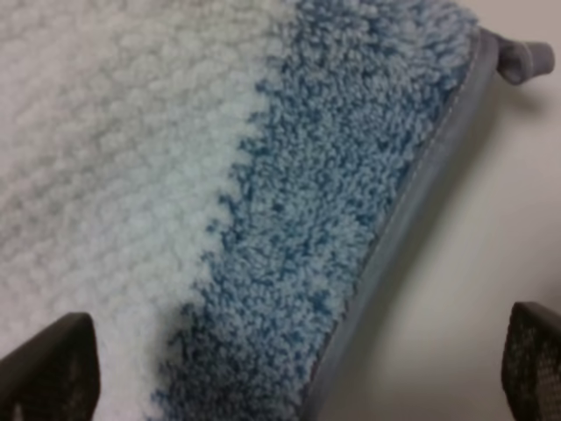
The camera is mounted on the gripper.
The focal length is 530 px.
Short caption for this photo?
Fluffy two-tone cloth on a pale surface
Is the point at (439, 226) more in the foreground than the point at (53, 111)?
No.
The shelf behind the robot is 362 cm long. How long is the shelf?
362 cm
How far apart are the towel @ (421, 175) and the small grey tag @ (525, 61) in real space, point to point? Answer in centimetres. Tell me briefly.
Close to 4.8 cm.
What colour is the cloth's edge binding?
Grey
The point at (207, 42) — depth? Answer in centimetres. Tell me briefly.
About 13.5 cm from the camera.
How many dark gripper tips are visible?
Two
